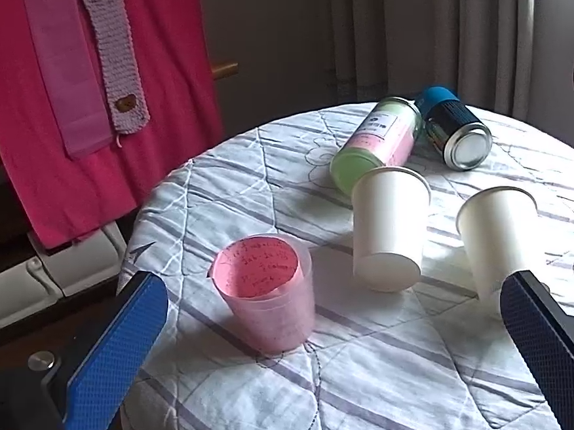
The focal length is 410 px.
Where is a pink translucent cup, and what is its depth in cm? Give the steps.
Location: (261, 275)
Edges: (242, 238), (305, 340)
Apparent span = sqrt((305 - 242)**2 + (340 - 238)**2) = 120 px
True span ~ 8.8 cm
Distance from the camera = focal length * true span / apparent span = 410 * 8.8 / 120 = 30.1 cm
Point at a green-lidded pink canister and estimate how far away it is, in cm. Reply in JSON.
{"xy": [381, 142], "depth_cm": 41.1}
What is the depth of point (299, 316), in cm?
26.2
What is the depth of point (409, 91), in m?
1.266
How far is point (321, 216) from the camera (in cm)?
40.9
